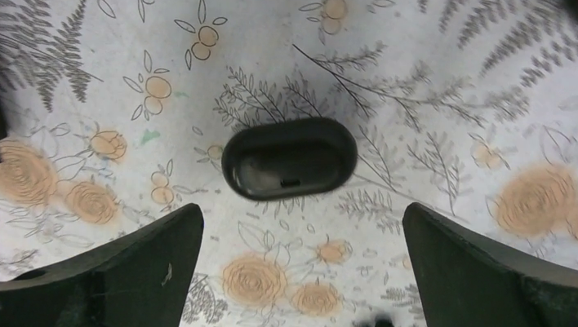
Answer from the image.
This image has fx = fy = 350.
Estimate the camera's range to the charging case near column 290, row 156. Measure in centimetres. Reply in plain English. Seen from the camera, the charging case near column 290, row 156 lies at a depth of 16.5 cm.
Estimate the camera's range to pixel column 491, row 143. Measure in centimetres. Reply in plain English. Seen from the camera, pixel column 491, row 143 lies at a depth of 18.0 cm.
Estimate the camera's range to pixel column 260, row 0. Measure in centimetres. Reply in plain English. Seen from the camera, pixel column 260, row 0 lies at a depth of 16.2 cm.
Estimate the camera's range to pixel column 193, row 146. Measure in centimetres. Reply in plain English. Seen from the camera, pixel column 193, row 146 lies at a depth of 19.1 cm.
